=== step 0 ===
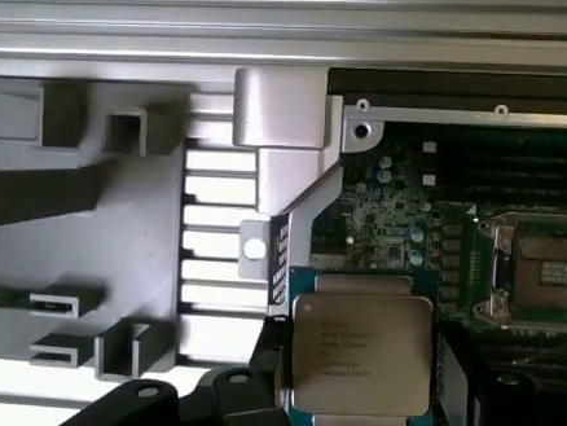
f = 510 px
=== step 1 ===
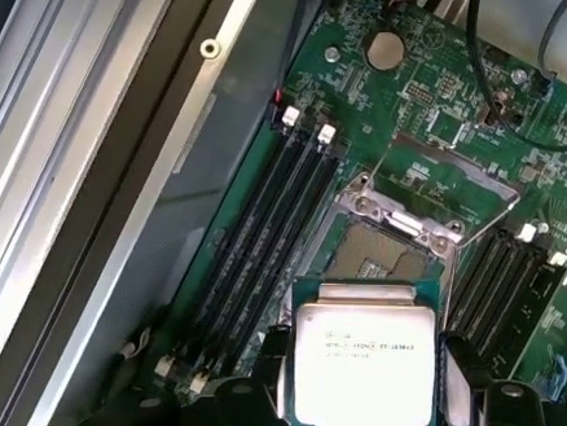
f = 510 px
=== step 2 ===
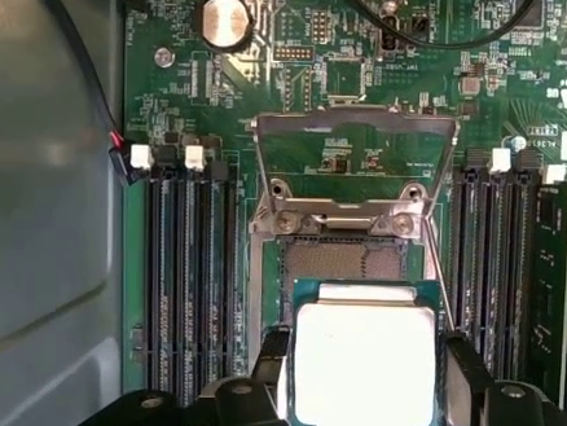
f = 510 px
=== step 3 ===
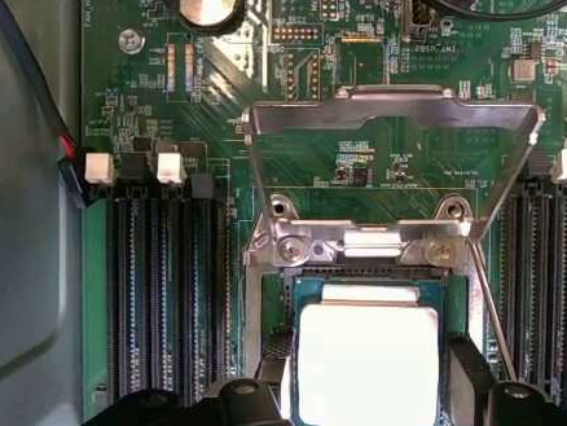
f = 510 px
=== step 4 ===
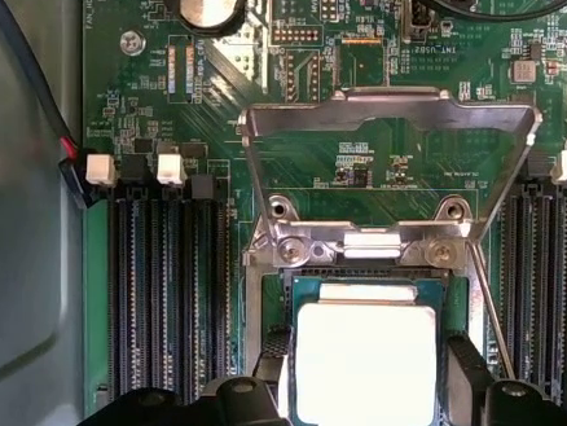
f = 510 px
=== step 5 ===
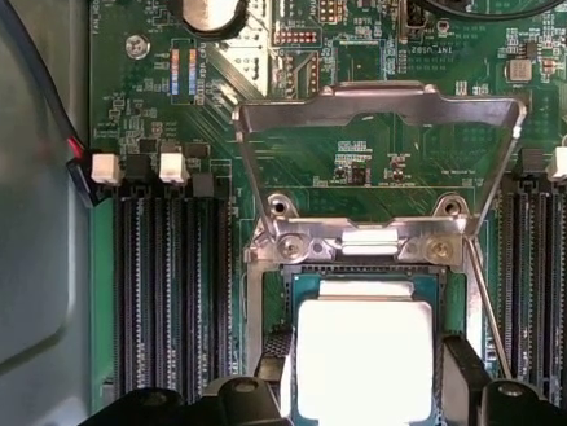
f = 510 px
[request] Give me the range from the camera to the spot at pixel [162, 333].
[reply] Depth: 17.1 cm.
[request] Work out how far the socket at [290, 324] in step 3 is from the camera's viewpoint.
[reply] 16.2 cm, roughly.
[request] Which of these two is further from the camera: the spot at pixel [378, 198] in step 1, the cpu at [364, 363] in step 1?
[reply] The spot at pixel [378, 198] in step 1.
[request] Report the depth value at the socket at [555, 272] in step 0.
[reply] Roughly 31.8 cm from the viewpoint.
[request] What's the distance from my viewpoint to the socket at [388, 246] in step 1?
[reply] Approximately 27.2 cm.
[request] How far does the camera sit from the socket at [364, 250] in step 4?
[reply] Looks like 15.6 cm.
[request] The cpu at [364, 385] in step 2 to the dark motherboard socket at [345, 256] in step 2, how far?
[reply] It comes to 7.0 cm.
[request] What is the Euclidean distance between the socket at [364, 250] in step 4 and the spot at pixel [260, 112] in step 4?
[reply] Estimated: 6.9 cm.
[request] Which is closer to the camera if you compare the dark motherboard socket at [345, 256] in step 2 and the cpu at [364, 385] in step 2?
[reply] The cpu sits closer.
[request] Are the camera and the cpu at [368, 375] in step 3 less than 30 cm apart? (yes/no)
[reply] Yes.
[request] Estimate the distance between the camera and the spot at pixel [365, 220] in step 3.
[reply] The spot at pixel [365, 220] in step 3 sits about 16.1 cm away.
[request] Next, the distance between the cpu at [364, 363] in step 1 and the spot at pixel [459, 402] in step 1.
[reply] Best guess: 2.9 cm.
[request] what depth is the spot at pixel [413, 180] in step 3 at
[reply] Around 15.9 cm.
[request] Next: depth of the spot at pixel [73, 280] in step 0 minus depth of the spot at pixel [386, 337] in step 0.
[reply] Looks like 24.2 cm.
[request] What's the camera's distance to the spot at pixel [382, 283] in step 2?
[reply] Roughly 15.3 cm from the viewpoint.
